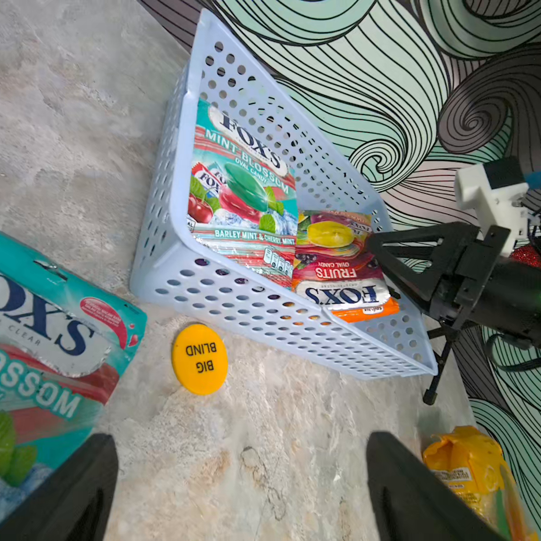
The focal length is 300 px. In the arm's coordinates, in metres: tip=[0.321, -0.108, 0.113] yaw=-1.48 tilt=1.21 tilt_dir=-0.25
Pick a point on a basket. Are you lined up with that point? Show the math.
Basket: at (187, 278)
Where the gripper would land if lowered vertically: (106, 469)
Error right in the picture ≈ 0.006 m
Error up in the picture ≈ 0.092 m
Picture right, in the arm's axes = (cos(yaw), sin(yaw)) = (cos(-1.48), sin(-1.48)) = (0.091, -0.996)
Picture up, in the arm's axes = (-sin(yaw), cos(yaw)) = (0.996, 0.091)
Move = error right × picture right + error up × picture up = 0.006 × (0.091, -0.996) + 0.092 × (0.996, 0.091) = (0.092, 0.002) m
Target = tip + move = (0.321, -0.108) + (0.092, 0.002) = (0.413, -0.106) m
Distance to move = √(0.092² + 0.002²) = 0.092 m
Lined up (within 0.02 m)? 0.092 ≥ 0.02, so no
